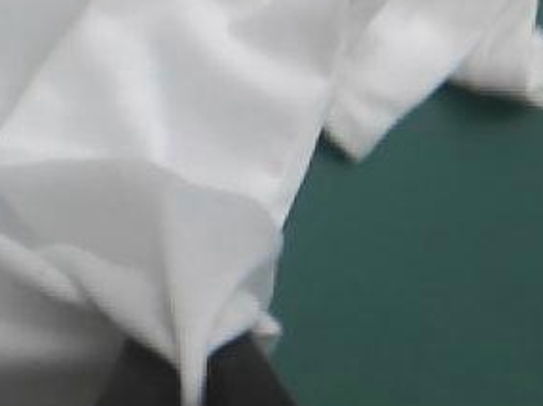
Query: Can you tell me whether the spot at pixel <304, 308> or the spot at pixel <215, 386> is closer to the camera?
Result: the spot at pixel <215, 386>
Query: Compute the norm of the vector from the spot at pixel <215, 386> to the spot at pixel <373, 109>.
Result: 22.6 centimeters
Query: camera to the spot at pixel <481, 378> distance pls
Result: 32.0 centimeters
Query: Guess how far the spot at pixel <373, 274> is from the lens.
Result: 31.7 centimeters
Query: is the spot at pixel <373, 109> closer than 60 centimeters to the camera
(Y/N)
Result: Y
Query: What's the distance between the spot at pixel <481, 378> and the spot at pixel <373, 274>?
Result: 4.8 centimeters
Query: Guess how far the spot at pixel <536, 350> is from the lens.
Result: 32.7 centimeters
